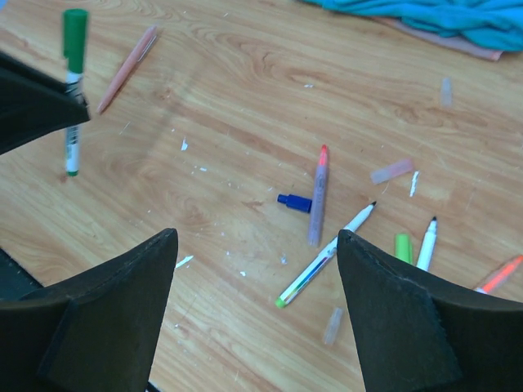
Prompt: If depth keying removed only the more distant of the blue cap at column 295, row 202 and the green-ended pen at column 75, row 20, would the green-ended pen at column 75, row 20 disappear from the picture?
[1] yes
[2] no
Response: 2

Prompt: Suppose this picture is shown in a mirrored, selfie-style preview. Does the green-ended pen at column 75, row 20 appear on the right or left side of the blue cap at column 295, row 202?
[1] left
[2] right
Response: 2

Prompt: If each half of the frame held a separate inventory, which half's inventory, left or right, would be missing the orange-ended pen at column 145, row 41?
[1] left
[2] right
Response: 2

Prompt: Which has less clearance from the photo's bottom edge, the blue cap at column 295, row 202 or the green-ended pen at column 75, row 20?
[1] the green-ended pen
[2] the blue cap
Response: 2

Prompt: Should a person facing the camera turn right to look at the orange-ended pen at column 145, row 41?
[1] no
[2] yes
Response: 2

Prompt: If the image were displayed upside down on a monitor, which of the green-ended pen at column 75, row 20 or the blue cap at column 295, row 202 would a viewer see further up the screen?
[1] the blue cap
[2] the green-ended pen
Response: 1

